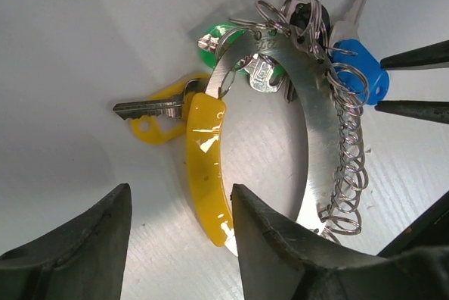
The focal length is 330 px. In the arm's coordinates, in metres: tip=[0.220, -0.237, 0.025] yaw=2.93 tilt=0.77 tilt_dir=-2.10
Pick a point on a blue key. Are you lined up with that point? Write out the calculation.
Blue key: at (362, 60)
Where the gripper would land if lowered vertically: (171, 182)
Offset right in the picture ≈ 0.107 m
Offset up in the picture ≈ 0.063 m
Picture right, in the arm's axes = (cos(yaw), sin(yaw)) = (cos(2.93), sin(2.93)) = (-0.978, 0.210)
Picture up, in the arm's axes = (-sin(yaw), cos(yaw)) = (-0.210, -0.978)
Move = offset right × picture right + offset up × picture up = 0.107 × (-0.978, 0.210) + 0.063 × (-0.210, -0.978) = (-0.118, -0.039) m
Goal = tip + move = (0.220, -0.237) + (-0.118, -0.039) = (0.102, -0.276) m
Distance to move = √((-0.118)² + (-0.039)²) = 0.124 m
Lined up (within 0.02 m)? 0.124 ≥ 0.02, so no
